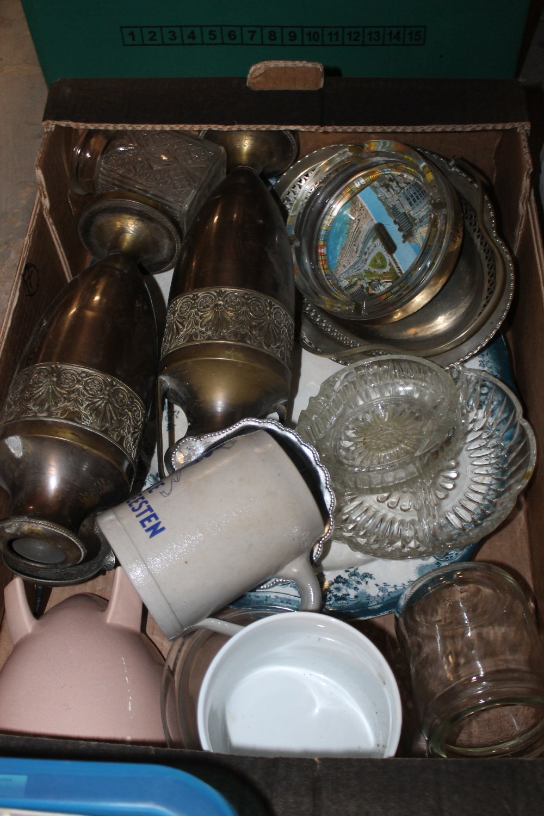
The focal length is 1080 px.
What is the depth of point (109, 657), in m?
0.726
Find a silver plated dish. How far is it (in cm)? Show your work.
Position in the image: (452, 303)
Endpoints: (342, 360), (502, 242)
Apparent size = sqrt((502 - 342)^2 + (360 - 242)^2) = 199 px
Real size: about 16.7 cm
Depth = focal length * real size / apparent size = 1080 * 16.7 / 199 = 90.6 cm
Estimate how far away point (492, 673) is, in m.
0.729
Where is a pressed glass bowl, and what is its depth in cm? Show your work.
Position in the image: (449, 486)
Endpoints: (365, 552), (525, 422)
Apparent size = sqrt((525 - 365)^2 + (552 - 422)^2) = 206 px
Real size: about 15.8 cm
Depth = focal length * real size / apparent size = 1080 * 15.8 / 206 = 82.8 cm
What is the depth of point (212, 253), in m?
0.781
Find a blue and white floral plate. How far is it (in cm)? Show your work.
Position in the image: (354, 582)
Endpoints: (233, 605), (472, 553)
Apparent size = sqrt((472 - 233)^2 + (605 - 553)^2) = 245 px
Real size: about 18.9 cm
Depth = focal length * real size / apparent size = 1080 * 18.9 / 245 = 83.3 cm
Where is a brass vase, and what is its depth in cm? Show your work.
Position in the image: (232, 300)
Endpoints: (215, 430), (261, 134)
Apparent size = sqrt((261 - 215)^2 + (430 - 134)^2) = 300 px
Real size: about 21.5 cm
Depth = focal length * real size / apparent size = 1080 * 21.5 / 300 = 77.4 cm
